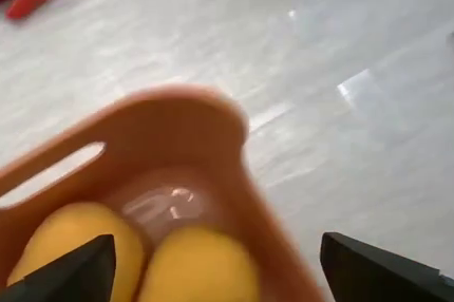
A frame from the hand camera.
Q1. Would the gripper be moving away from the orange-brown plastic tray at (x=171, y=131) if it shifted to the right?
A1. Yep

Q2. Does forward motion of 6.8 cm put the gripper's fingertips on the far side of the point level with the orange-brown plastic tray at (x=171, y=131)?
A2. Yep

